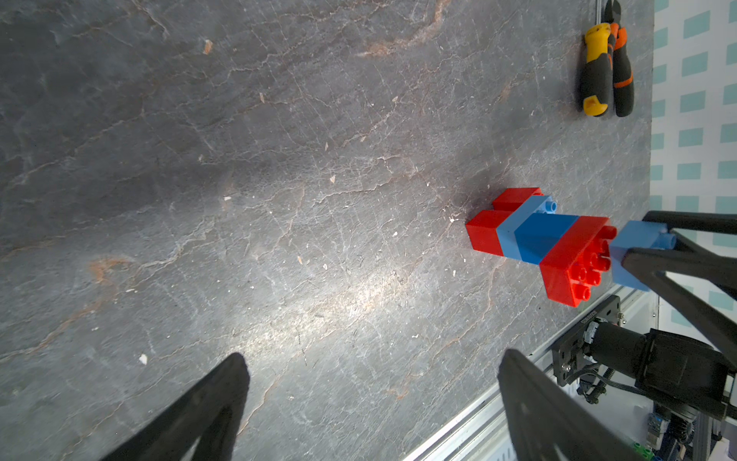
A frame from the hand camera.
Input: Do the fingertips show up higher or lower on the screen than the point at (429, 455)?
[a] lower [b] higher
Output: b
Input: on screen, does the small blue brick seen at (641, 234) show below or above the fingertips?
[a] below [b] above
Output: b
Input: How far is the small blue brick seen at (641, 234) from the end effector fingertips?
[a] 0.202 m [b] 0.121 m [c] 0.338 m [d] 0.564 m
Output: a
